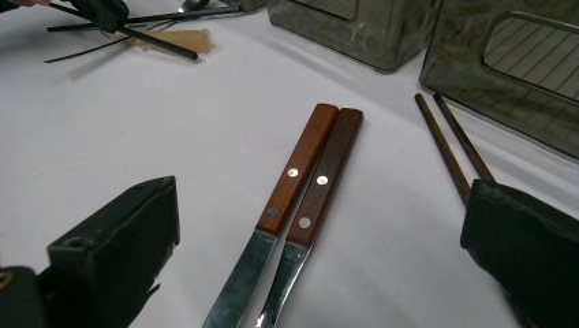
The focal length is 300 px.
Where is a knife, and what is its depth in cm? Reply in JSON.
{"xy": [310, 215], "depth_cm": 14.7}
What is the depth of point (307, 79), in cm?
23.3
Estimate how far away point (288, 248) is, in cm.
14.2
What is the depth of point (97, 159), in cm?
20.7
